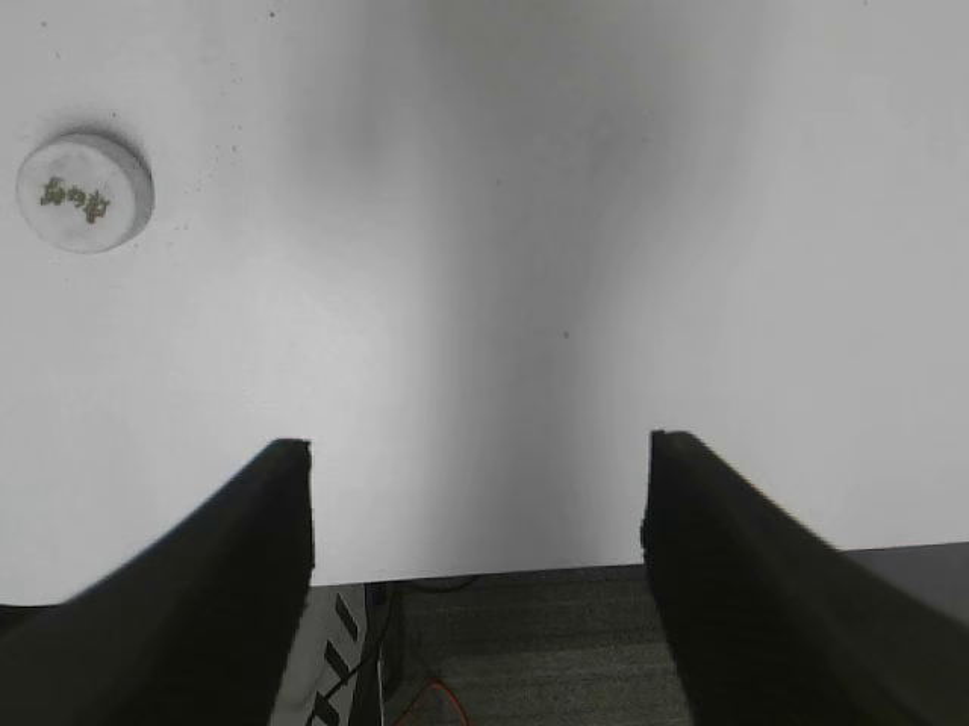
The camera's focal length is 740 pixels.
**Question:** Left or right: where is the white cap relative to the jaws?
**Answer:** Left.

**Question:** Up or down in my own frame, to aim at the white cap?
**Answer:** Up.

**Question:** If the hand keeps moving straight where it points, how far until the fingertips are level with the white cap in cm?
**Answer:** 9cm.

